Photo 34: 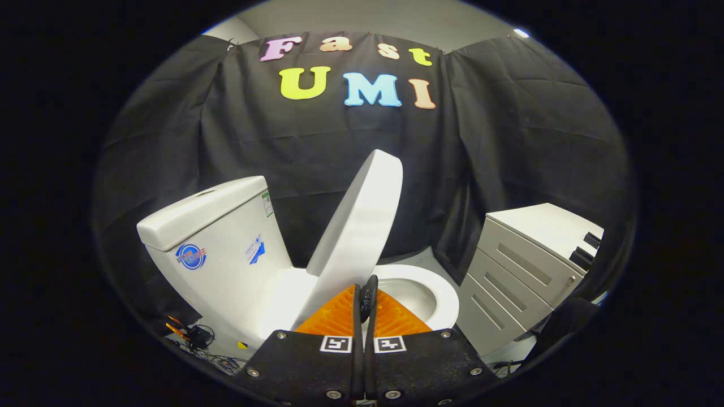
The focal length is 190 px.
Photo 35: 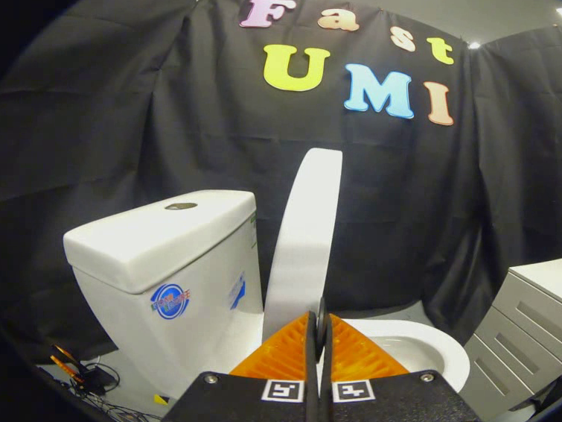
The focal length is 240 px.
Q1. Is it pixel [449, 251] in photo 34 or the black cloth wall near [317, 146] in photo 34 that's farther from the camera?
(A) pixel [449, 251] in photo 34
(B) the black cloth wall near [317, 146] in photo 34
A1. A

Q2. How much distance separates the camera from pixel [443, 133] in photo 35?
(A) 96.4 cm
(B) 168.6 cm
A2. A

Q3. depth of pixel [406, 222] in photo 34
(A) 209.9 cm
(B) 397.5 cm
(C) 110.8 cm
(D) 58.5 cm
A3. C

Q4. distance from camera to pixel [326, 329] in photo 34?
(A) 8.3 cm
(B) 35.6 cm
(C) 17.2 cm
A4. A

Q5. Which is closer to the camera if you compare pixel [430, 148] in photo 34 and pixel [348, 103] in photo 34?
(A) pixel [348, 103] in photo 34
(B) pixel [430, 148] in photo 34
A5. A

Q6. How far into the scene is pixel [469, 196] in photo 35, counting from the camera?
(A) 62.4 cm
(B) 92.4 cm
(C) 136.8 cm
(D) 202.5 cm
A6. B

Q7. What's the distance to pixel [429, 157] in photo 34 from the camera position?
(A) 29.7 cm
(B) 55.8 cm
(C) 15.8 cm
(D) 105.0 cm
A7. D

